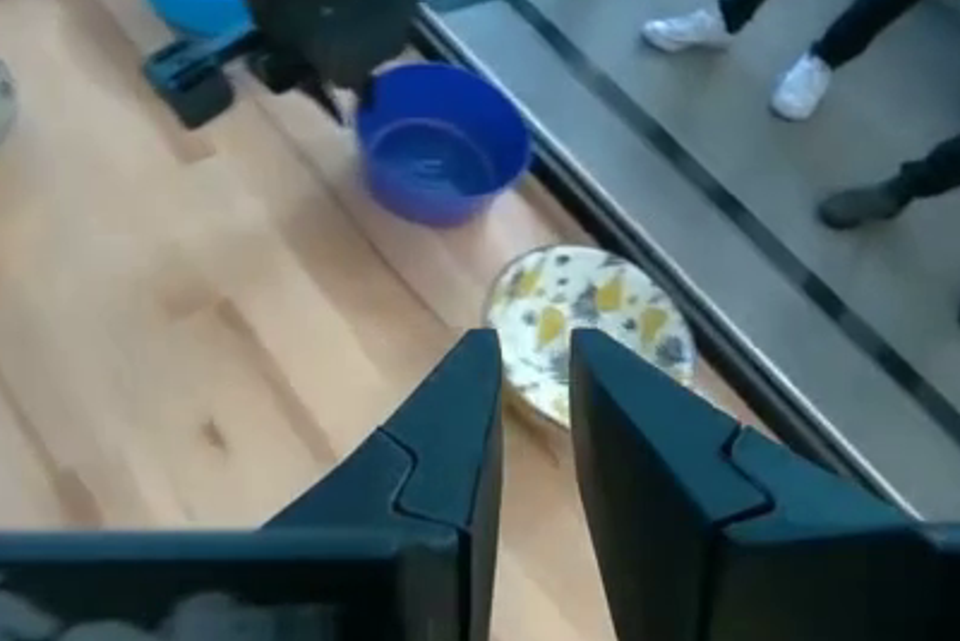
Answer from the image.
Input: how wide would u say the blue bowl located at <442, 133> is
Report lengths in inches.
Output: Approximately 4.6 inches.
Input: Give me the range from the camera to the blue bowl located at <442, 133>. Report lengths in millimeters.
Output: About 563 millimeters from the camera.
